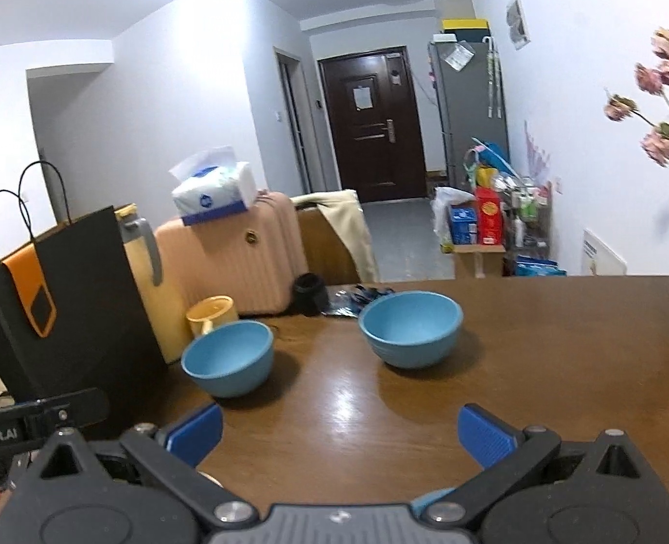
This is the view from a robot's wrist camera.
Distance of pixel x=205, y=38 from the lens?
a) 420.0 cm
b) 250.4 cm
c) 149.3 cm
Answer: b
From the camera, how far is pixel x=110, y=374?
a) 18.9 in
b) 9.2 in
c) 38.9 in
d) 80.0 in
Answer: a
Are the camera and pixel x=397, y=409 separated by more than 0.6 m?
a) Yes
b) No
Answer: b
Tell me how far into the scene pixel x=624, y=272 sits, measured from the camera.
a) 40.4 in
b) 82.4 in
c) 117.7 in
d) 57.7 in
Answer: a
